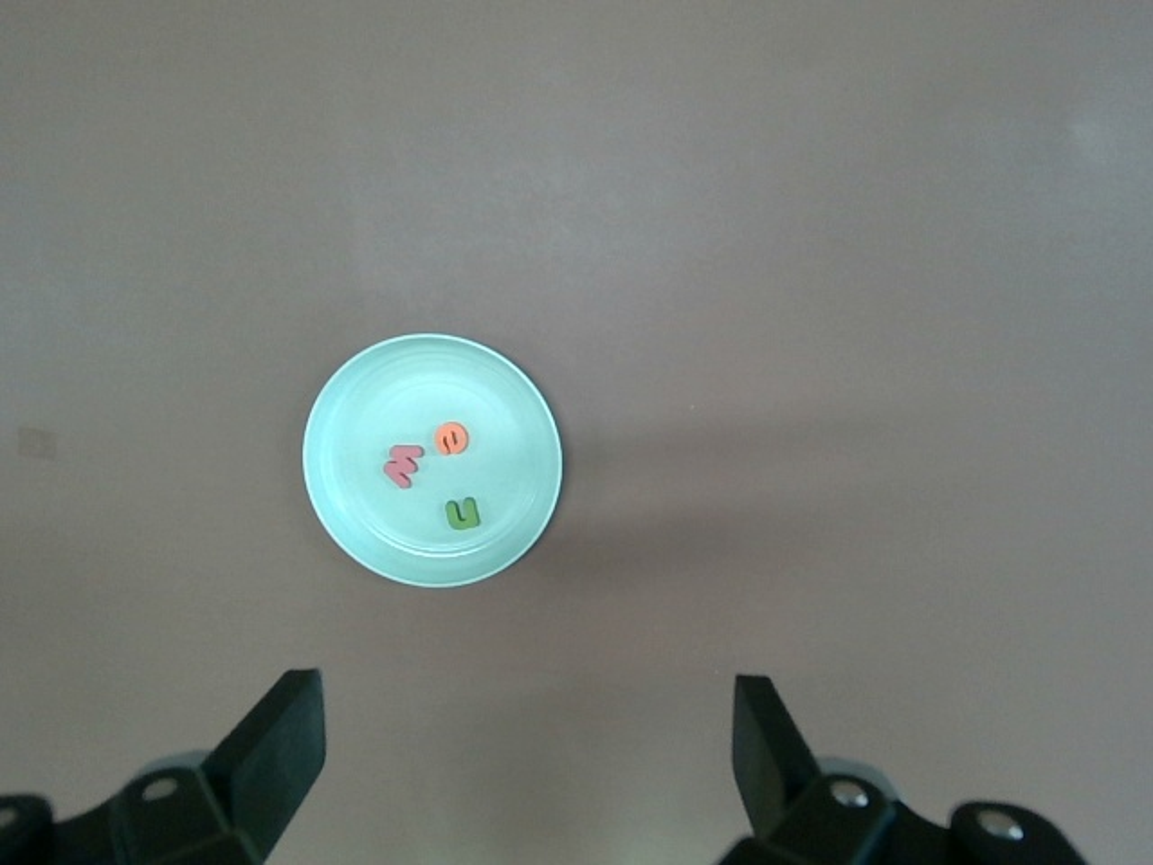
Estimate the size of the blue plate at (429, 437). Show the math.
Physical span ≈ 19.8 cm
Edges: (303, 460), (561, 460)
Apparent span = 561 − 303 = 258 px
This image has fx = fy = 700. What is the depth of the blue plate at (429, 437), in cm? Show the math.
Distance = focal length × physical span / apparent span = 700 × 19.8 / 258 = 53.7 cm
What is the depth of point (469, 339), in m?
0.542
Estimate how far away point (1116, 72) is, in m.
0.504
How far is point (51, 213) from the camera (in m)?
0.526
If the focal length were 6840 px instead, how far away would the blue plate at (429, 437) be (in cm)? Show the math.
Distance = focal length × physical span / apparent span = 6840 × 19.8 / 258 = 524.9 cm
